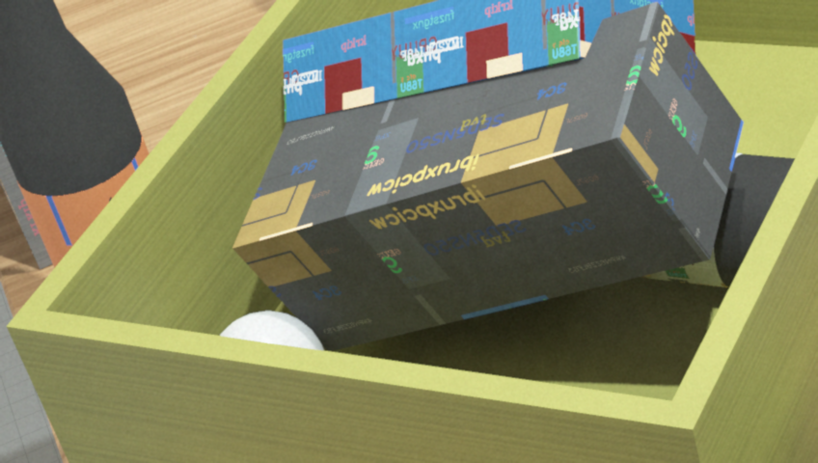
how about the box seen at (497, 189), is it farther than 44 inches from the camera
(Y/N) N
Where along the depth axis is the spot at pixel (750, 401), counting from the camera? 31.6 inches
If I'm looking through this camera, how far away is the spot at pixel (123, 134)? 38.2 inches
